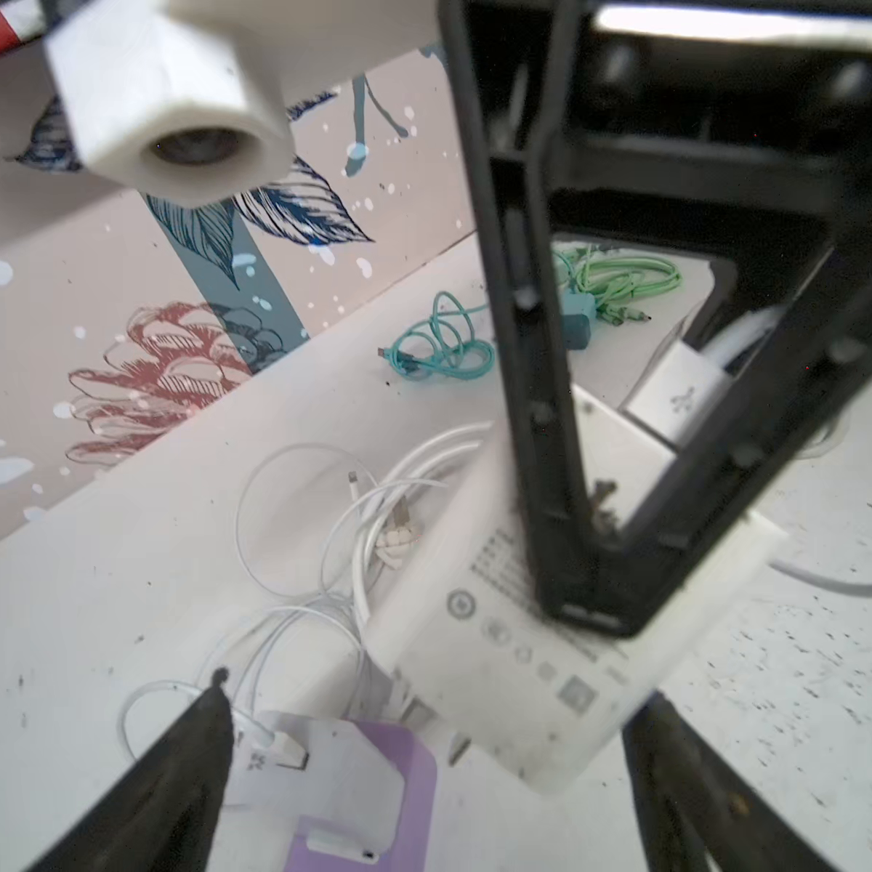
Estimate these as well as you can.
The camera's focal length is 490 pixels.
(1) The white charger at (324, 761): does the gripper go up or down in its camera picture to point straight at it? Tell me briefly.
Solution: Direction: down.
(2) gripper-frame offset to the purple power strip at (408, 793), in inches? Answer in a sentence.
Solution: 0.2 in left, 5.4 in down and 2.3 in forward to get there.
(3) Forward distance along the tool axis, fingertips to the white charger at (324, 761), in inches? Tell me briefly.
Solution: About 1.8 in along the axis.
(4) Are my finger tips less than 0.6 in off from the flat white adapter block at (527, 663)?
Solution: no
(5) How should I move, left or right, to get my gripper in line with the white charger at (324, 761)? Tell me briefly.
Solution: The white charger at (324, 761)? left.
